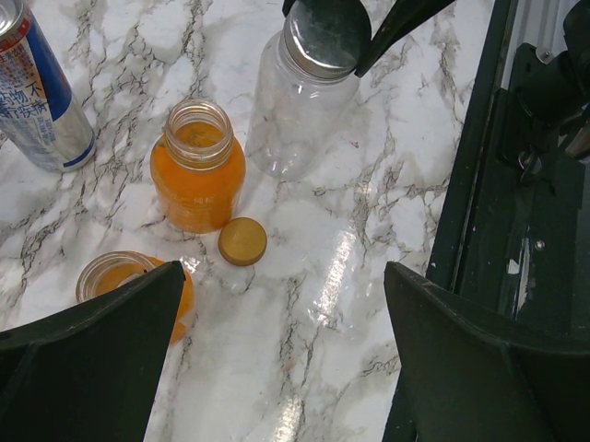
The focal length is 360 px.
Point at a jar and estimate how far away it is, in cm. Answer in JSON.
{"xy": [197, 163], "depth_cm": 20.9}
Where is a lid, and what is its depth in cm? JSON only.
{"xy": [242, 238], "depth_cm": 29.7}
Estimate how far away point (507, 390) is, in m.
0.064
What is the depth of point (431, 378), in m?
0.100
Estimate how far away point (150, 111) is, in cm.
32.6
